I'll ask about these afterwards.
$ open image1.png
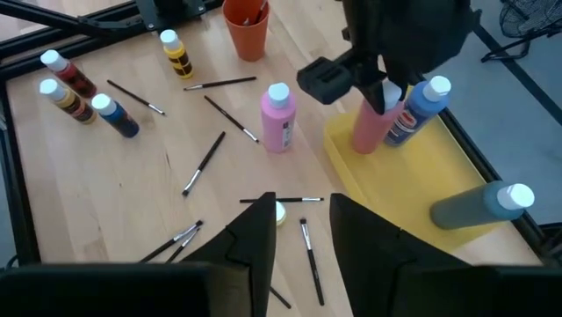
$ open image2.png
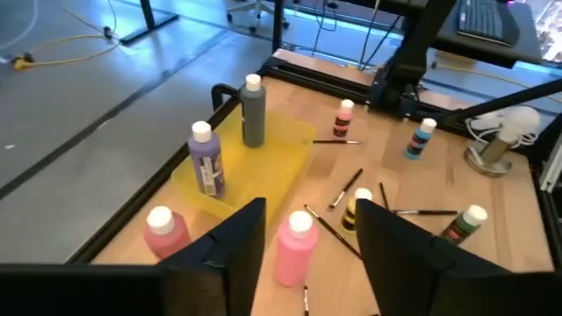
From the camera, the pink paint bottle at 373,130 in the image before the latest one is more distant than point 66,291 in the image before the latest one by 35 cm.
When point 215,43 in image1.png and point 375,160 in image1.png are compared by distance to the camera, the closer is point 375,160 in image1.png.
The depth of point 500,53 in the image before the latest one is 156 cm.
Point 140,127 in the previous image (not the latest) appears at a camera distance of 52 cm.
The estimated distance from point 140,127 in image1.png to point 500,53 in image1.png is 188 cm.
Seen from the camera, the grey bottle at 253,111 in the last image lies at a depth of 56 cm.
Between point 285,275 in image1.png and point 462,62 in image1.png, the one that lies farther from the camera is point 462,62 in image1.png.
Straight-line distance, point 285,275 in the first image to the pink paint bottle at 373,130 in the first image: 26 cm.
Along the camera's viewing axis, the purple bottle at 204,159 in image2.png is 45 cm out.
